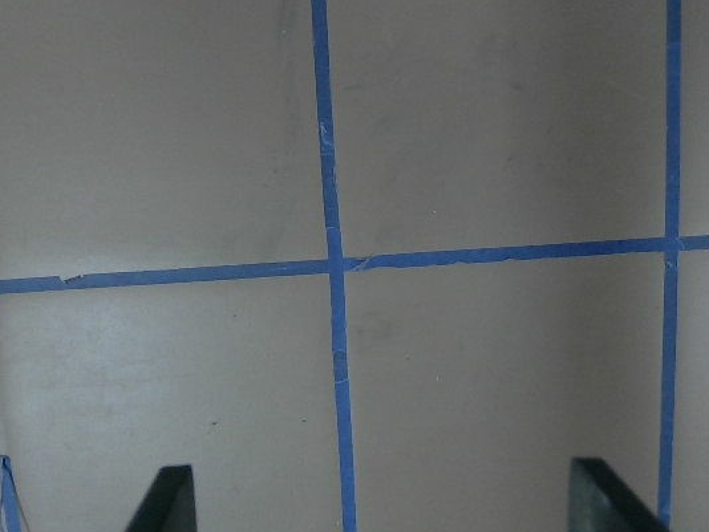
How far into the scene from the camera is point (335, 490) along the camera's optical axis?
0.461 metres

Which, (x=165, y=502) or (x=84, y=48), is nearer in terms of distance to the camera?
(x=165, y=502)

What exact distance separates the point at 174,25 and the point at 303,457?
0.315 metres

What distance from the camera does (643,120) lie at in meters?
0.431

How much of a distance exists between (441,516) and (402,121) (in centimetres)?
29.3

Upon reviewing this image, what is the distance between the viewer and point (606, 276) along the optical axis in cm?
44.8

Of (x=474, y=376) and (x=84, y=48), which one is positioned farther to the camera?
(x=474, y=376)

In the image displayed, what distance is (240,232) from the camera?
426mm

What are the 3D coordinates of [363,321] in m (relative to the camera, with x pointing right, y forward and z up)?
(0.006, 0.441, -0.040)

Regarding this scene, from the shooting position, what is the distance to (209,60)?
0.405 metres

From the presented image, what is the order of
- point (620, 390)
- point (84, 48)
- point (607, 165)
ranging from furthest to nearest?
point (620, 390) → point (607, 165) → point (84, 48)

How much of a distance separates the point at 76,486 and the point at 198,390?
117 millimetres

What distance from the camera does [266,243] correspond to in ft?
1.404

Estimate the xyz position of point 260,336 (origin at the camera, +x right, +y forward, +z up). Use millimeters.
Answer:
(-67, 438, -50)

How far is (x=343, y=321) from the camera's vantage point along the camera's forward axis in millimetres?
441

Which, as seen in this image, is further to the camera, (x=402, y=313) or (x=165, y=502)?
(x=402, y=313)

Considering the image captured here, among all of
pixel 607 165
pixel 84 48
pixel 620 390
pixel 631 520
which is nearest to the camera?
pixel 631 520

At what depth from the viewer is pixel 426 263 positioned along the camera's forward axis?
0.438 metres

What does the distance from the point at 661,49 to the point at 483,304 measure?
21.1cm

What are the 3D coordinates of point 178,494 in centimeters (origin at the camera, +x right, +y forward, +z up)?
(-3.7, 13.0, -4.8)

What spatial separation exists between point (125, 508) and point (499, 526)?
28.0 cm

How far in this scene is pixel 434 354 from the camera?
449 millimetres

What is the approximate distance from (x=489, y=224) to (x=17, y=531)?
411mm
